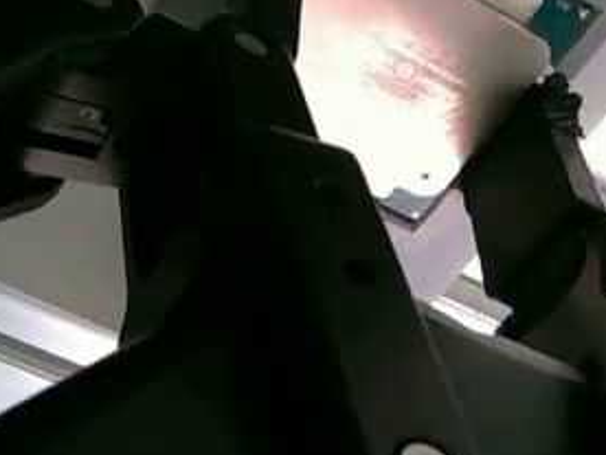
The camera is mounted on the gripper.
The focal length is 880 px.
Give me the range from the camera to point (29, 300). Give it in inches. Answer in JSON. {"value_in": 8.7}
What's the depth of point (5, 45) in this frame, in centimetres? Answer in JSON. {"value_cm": 9.1}
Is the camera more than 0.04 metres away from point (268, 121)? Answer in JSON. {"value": true}
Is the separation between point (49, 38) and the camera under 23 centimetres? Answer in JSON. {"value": true}
